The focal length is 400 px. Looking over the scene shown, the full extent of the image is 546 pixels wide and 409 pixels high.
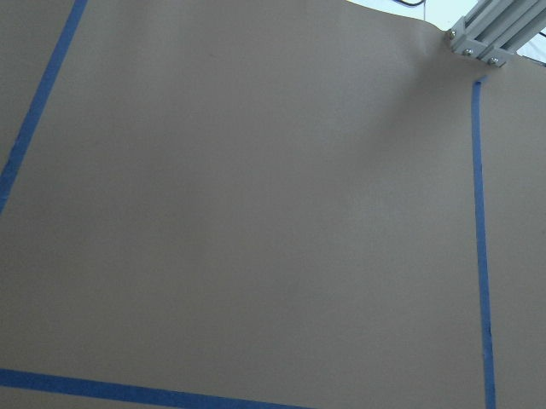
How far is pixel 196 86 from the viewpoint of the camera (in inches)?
13.42

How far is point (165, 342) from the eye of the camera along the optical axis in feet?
0.896

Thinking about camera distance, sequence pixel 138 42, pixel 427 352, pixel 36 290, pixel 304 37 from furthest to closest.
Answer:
pixel 304 37, pixel 138 42, pixel 427 352, pixel 36 290

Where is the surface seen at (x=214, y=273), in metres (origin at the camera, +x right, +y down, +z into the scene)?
(-0.044, 0.049, 0.296)

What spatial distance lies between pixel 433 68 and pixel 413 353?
0.287 metres

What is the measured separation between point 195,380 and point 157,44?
274 mm

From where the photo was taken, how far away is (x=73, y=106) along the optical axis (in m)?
0.308

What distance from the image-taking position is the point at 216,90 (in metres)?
0.344

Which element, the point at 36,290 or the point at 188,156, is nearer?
the point at 36,290

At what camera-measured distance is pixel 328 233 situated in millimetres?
329

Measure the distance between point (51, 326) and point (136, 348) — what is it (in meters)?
0.056

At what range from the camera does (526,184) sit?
0.399 meters

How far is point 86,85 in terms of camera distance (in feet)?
1.037

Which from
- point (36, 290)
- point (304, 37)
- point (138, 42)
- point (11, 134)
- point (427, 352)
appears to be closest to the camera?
point (36, 290)

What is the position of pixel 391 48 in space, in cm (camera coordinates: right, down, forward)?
(12.2, -16.5, 41.1)

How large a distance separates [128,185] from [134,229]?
35mm

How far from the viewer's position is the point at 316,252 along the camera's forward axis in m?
0.321

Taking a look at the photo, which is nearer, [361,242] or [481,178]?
[361,242]

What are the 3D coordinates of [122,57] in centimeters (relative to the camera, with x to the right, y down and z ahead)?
(-12.6, -12.5, 33.2)

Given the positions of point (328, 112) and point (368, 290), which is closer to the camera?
point (368, 290)

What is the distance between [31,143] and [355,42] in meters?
0.307

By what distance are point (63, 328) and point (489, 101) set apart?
1.460 feet

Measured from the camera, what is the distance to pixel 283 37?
14.97 inches
